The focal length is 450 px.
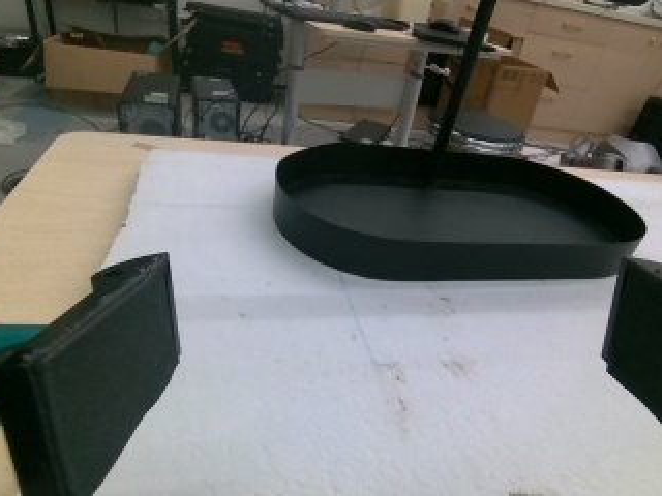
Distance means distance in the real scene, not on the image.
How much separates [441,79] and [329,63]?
700mm

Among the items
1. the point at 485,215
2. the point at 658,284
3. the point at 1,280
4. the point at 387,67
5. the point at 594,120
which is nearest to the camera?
the point at 658,284

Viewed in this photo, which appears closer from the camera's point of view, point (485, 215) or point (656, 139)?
point (485, 215)

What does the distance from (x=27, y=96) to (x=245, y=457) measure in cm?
280.1

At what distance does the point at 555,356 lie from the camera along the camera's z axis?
0.242 meters

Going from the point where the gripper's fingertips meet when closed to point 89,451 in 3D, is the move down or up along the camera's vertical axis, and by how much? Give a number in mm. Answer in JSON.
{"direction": "down", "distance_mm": 21}

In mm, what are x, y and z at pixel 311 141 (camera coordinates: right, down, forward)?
(-102, -561, 2372)

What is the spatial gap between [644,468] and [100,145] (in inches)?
18.55

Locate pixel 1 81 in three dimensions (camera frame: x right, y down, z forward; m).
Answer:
(-1.776, -0.898, 2.461)

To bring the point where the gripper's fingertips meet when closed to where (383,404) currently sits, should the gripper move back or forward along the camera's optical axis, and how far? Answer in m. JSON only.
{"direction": "forward", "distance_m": 0.086}

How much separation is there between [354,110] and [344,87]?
2.572 feet

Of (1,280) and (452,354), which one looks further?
(1,280)

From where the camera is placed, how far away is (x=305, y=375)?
0.207 metres

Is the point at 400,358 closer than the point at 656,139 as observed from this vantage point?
Yes

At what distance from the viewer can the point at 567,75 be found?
272.8cm

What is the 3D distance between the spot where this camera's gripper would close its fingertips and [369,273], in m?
0.166

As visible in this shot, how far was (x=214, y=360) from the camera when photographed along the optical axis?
0.207m

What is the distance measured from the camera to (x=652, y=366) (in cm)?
8.1

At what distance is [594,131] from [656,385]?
136.55 inches

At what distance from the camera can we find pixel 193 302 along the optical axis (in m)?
0.238

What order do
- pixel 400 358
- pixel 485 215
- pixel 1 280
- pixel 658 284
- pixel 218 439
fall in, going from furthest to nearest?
pixel 485 215 → pixel 1 280 → pixel 400 358 → pixel 218 439 → pixel 658 284

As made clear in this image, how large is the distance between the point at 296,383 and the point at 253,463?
0.042 meters

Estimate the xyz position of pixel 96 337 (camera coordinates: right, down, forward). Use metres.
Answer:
(-0.034, 0.013, 0.066)

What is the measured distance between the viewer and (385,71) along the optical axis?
2271 millimetres

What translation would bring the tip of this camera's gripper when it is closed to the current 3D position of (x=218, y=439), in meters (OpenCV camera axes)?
(-0.057, 0.066, 0.061)

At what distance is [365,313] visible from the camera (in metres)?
0.250

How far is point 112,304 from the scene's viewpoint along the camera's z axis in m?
0.071
